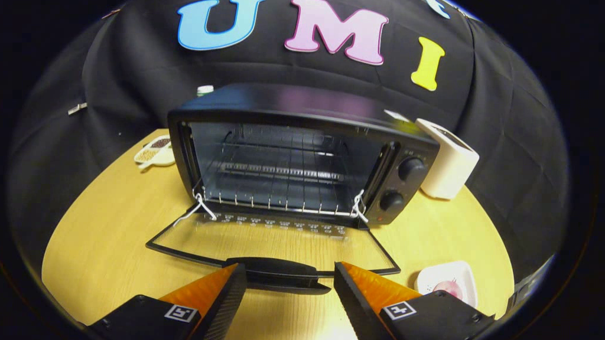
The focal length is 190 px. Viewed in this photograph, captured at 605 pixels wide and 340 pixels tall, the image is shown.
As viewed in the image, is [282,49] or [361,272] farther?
[282,49]

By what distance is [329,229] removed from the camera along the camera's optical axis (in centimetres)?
30.9

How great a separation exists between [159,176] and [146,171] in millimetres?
57

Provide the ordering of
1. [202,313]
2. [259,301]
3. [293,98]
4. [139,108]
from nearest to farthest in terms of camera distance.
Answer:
[202,313] → [259,301] → [293,98] → [139,108]

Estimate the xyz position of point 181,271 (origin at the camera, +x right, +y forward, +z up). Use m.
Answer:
(-0.170, 0.197, -0.160)

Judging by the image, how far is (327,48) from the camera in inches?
21.86

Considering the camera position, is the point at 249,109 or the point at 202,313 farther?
the point at 249,109

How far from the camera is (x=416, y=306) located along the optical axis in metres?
0.056

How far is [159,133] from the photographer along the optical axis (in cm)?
59.0

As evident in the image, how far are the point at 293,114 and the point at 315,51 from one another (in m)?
0.566

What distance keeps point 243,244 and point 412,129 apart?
1.007 ft

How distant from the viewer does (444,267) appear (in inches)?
8.79

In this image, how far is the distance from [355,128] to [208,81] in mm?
641

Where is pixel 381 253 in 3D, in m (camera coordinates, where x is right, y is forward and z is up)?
(0.133, 0.271, -0.153)

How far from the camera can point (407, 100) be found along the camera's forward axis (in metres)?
0.696

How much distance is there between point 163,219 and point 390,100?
2.823 feet

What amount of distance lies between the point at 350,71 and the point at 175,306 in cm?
79.1

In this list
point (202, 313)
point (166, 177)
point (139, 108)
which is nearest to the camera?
point (202, 313)

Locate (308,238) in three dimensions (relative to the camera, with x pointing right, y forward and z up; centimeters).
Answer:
(1.0, 28.6, -12.3)

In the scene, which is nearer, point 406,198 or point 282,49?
point 406,198

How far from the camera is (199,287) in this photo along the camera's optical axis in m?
0.086

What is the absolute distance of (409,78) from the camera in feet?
2.078

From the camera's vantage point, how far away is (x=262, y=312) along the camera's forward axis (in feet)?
0.563
